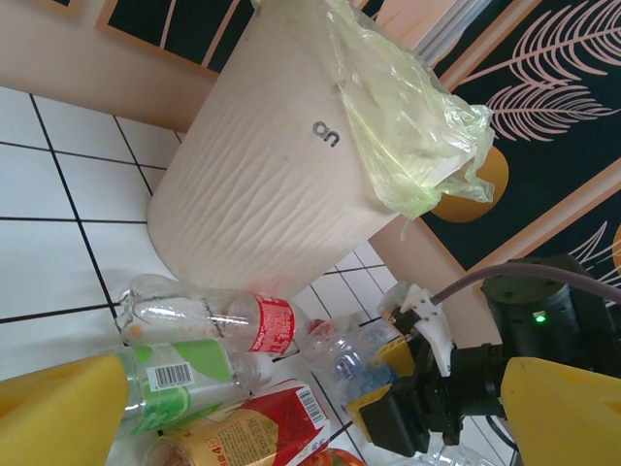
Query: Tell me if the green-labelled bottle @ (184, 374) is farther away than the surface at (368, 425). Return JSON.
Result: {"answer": false}
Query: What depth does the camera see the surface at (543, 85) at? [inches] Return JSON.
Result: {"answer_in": 28.0}
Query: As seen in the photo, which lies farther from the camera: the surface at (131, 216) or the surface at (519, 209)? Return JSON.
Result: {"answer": "surface at (519, 209)"}
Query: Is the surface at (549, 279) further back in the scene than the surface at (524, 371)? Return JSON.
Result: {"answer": true}
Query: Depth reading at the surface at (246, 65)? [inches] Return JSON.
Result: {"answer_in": 12.9}
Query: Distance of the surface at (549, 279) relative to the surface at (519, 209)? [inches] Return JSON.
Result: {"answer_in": 21.3}
